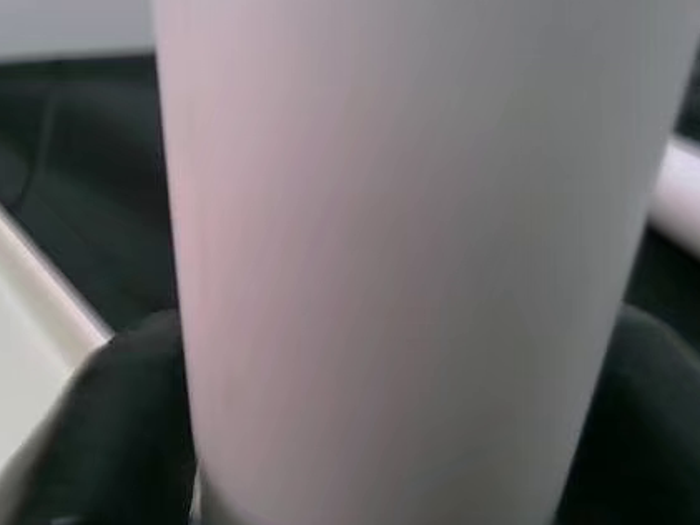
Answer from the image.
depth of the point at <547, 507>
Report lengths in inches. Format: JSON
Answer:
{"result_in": 2.4}
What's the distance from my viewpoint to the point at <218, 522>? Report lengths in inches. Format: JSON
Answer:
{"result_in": 2.5}
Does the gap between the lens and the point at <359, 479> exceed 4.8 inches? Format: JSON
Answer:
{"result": false}
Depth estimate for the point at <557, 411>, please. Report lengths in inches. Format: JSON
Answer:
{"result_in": 2.2}
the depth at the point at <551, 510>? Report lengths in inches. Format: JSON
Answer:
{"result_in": 2.5}
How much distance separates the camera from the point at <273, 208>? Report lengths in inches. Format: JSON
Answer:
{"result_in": 2.0}
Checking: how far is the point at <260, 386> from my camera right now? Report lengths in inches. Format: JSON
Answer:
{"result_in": 2.1}
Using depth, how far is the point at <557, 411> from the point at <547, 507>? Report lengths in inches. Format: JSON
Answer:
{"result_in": 0.4}
